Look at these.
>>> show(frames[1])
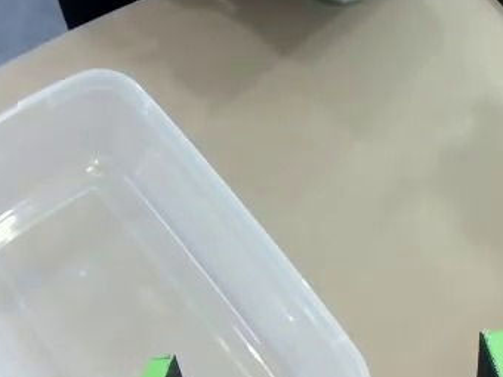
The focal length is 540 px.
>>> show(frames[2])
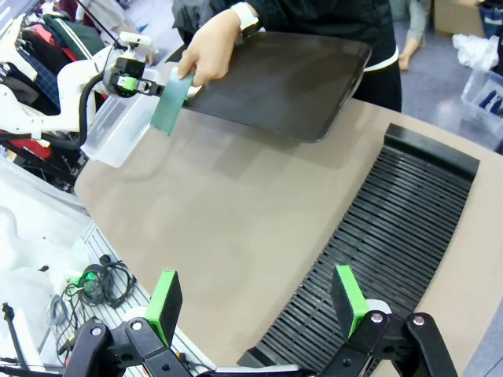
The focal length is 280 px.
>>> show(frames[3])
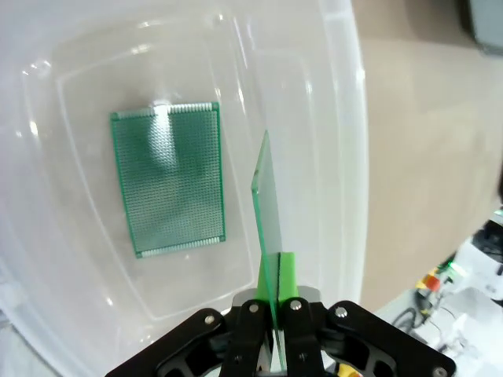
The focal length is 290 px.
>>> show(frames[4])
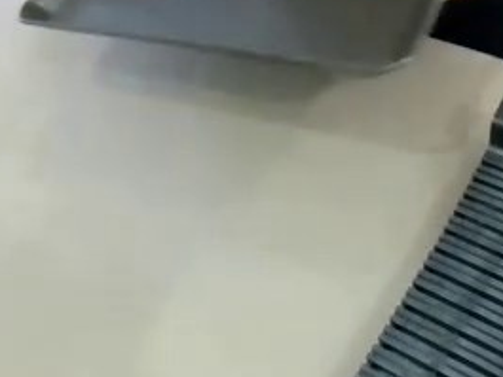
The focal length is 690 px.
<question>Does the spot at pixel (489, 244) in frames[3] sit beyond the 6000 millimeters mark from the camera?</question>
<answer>no</answer>
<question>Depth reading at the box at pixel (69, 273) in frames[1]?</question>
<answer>437 millimeters.</answer>
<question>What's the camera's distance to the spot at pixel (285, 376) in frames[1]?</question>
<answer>449 millimeters or so.</answer>
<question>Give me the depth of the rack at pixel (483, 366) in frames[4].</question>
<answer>Estimated at 423 millimeters.</answer>
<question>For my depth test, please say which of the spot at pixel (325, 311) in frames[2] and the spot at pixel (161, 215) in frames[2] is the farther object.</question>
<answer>The spot at pixel (161, 215) in frames[2] is further away.</answer>
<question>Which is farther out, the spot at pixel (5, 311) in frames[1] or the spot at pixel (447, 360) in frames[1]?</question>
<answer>The spot at pixel (447, 360) in frames[1], by depth.</answer>
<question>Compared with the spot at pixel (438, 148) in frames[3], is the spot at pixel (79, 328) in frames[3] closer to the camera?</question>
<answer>yes</answer>
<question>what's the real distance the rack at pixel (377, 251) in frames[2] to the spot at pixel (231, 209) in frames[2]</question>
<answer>I'd say 298 millimeters.</answer>
